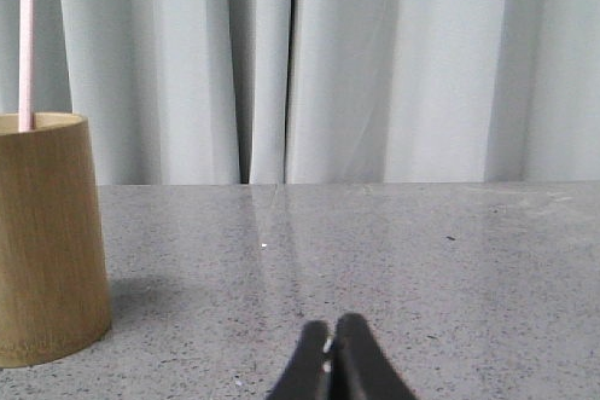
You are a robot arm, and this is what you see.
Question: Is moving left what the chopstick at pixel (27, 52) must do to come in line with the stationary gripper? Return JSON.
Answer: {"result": false}

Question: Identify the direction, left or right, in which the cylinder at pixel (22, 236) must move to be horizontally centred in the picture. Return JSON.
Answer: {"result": "right"}

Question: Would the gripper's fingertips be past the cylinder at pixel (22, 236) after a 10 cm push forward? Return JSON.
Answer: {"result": false}

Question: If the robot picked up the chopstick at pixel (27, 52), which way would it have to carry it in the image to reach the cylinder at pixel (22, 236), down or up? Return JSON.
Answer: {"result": "down"}

